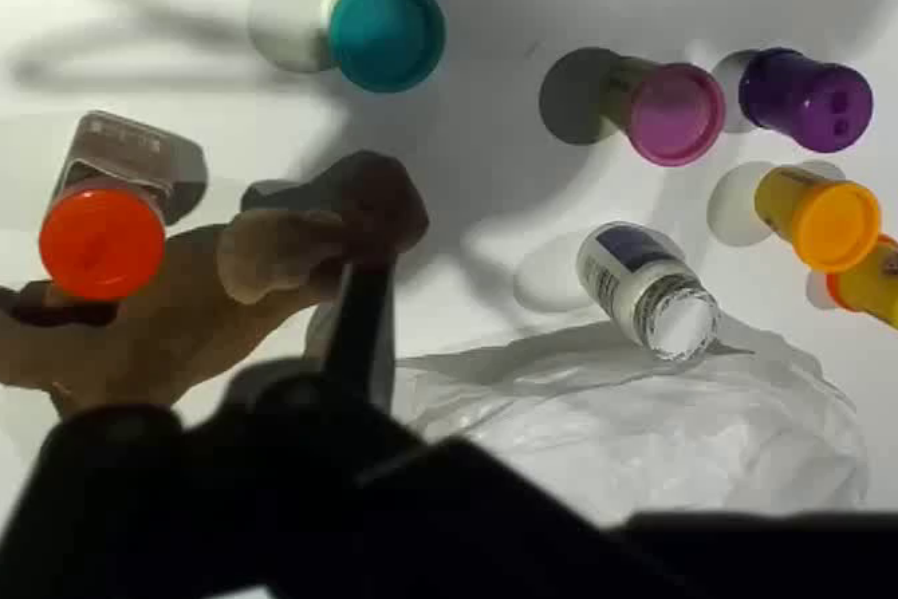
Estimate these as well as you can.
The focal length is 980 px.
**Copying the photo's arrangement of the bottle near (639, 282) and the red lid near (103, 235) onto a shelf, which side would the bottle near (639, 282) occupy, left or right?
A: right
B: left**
A

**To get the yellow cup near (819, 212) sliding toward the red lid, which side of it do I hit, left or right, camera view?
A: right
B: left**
A

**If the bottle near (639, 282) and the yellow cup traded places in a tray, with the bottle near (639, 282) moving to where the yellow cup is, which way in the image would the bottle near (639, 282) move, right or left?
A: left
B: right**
B

